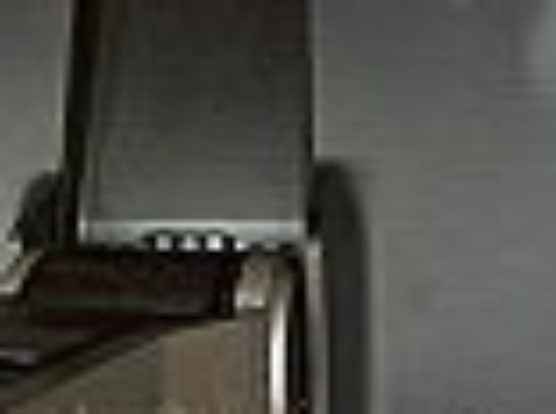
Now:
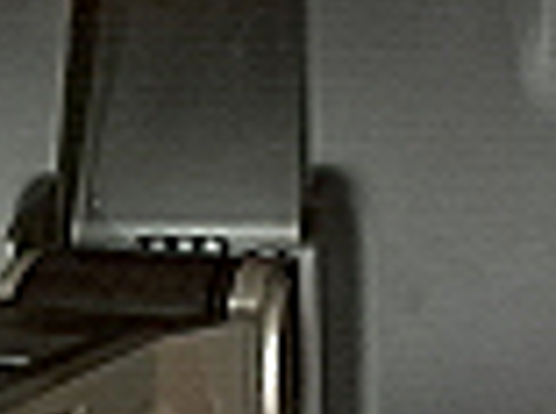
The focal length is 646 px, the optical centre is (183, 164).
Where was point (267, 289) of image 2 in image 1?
[274, 281]
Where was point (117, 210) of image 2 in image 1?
[123, 208]
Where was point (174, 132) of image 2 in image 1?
[177, 129]
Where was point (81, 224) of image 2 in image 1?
[87, 221]
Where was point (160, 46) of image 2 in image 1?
[162, 43]
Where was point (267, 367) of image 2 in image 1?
[274, 361]
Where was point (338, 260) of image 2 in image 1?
[344, 253]
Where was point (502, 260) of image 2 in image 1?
[509, 254]
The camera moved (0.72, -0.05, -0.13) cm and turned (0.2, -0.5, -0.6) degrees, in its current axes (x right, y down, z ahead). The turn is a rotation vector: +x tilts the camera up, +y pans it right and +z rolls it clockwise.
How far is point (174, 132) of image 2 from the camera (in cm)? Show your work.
Match in image 1: (177, 129)
Lens distortion: small
Corrected for the turn = (177, 129) rotated by (-0.2, 0.5, 0.6) degrees = (183, 131)
Parallax in x = 183 − 174 = 9 px, too small to triangulate
Depth by eye ≈ 49.1 cm
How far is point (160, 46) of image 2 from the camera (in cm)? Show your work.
Match in image 1: (162, 43)
Lens distortion: small
Corrected for the turn = (162, 43) rotated by (-0.2, 0.5, 0.6) degrees = (169, 45)
Parallax in x = 169 − 160 = 9 px, too small to triangulate
Depth by eye ≈ 51.5 cm
